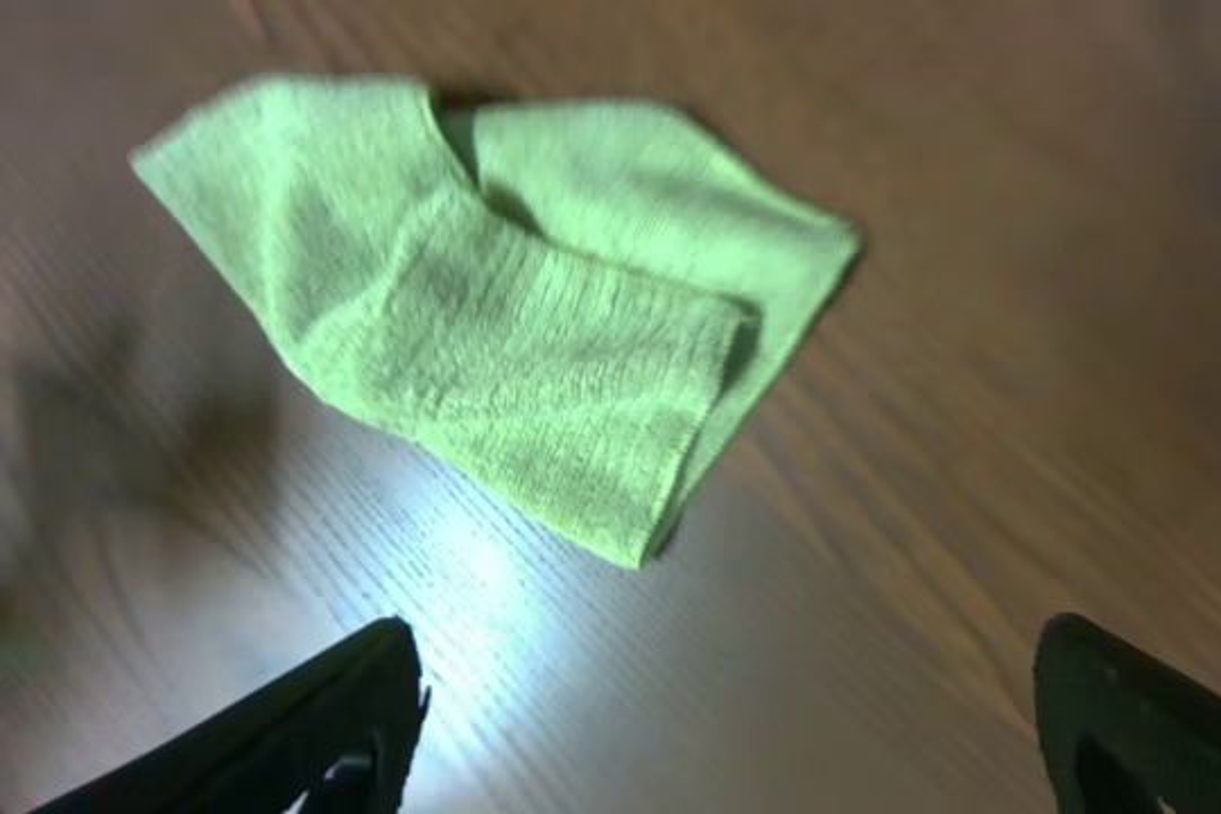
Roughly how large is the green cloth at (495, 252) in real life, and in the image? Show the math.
Actual size ≈ 25.4 cm
Opposite edges: (239, 88), (745, 413)
Apparent size = sqrt((745 - 239)^2 + (413 - 88)^2) = 601 px
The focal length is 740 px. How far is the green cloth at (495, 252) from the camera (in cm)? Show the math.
Depth = focal length * actual size / apparent size = 740 * 25.4 / 601 = 31.3 cm
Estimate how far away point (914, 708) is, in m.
0.28
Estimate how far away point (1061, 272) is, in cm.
27.1
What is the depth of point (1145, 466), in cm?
26.6
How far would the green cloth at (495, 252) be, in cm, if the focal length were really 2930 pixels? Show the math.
Depth = focal length * actual size / apparent size = 2930 * 25.4 / 601 = 123.8 cm
